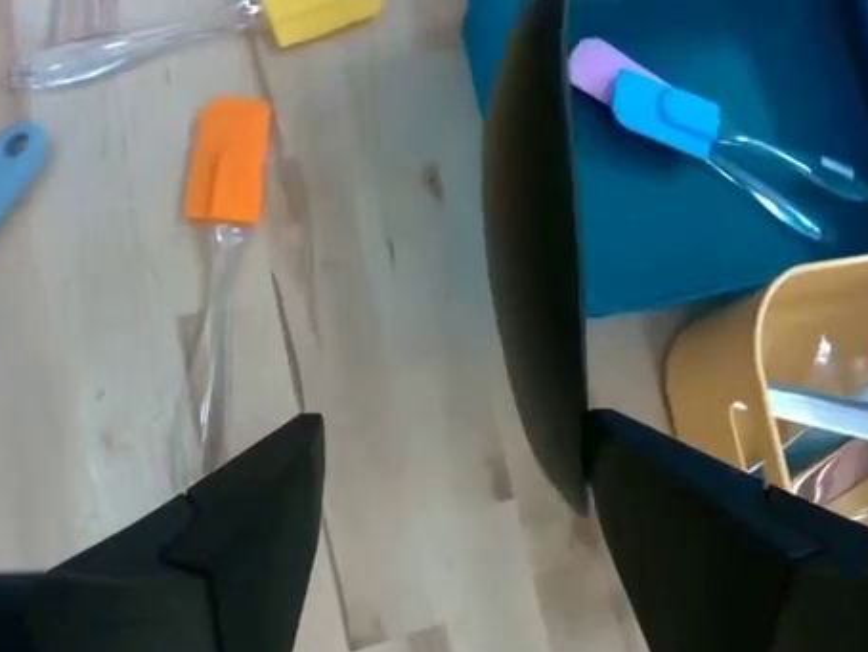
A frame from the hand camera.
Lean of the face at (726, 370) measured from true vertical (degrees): 7
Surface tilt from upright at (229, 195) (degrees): 89
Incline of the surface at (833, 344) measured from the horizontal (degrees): 3
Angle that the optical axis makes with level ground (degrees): 73
